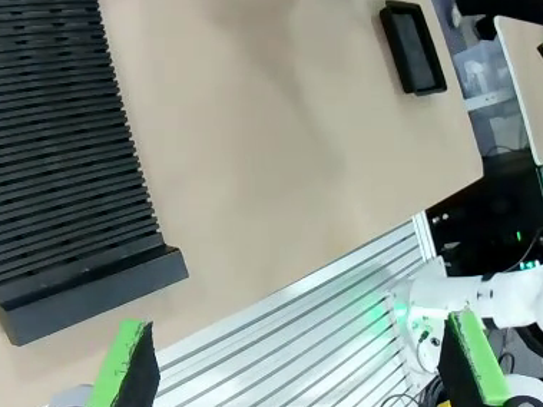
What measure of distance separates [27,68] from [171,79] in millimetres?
181

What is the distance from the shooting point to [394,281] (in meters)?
1.059

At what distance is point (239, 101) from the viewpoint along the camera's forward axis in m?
0.642

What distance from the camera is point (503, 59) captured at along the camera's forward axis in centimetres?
203.2

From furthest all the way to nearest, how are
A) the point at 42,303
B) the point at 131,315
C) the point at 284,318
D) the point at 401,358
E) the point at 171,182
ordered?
the point at 401,358
the point at 284,318
the point at 171,182
the point at 131,315
the point at 42,303

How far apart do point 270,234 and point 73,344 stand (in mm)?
280

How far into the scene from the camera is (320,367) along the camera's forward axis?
86.8 cm

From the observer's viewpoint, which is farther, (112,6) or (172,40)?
(172,40)

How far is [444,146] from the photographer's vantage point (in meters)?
0.997

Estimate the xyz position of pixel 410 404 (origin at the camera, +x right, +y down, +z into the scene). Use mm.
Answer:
(293, 435, 1033)

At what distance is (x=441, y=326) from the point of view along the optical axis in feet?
3.340

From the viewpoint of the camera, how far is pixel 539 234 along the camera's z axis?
6.573 ft

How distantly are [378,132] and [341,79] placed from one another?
4.43 inches

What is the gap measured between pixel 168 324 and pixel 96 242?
0.395 ft

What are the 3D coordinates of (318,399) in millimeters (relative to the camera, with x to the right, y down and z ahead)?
(79, 339, 855)

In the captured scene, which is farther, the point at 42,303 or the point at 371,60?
the point at 371,60

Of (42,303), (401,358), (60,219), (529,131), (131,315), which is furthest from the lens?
(529,131)

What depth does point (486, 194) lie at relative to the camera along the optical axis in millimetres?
2159

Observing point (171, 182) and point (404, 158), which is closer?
point (171, 182)

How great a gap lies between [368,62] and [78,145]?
1.847ft

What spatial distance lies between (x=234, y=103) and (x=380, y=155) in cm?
30.0

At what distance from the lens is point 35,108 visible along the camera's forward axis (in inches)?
17.16

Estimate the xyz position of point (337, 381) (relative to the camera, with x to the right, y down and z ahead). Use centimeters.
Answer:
(11.5, 32.2, 89.4)
